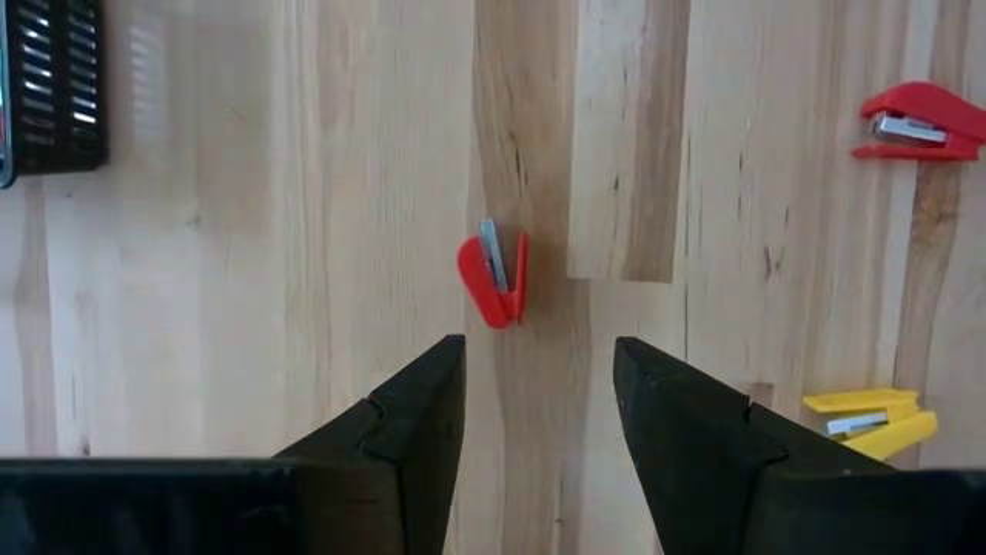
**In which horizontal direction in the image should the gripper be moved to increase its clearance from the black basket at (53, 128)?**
right

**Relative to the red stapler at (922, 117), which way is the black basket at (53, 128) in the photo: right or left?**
left

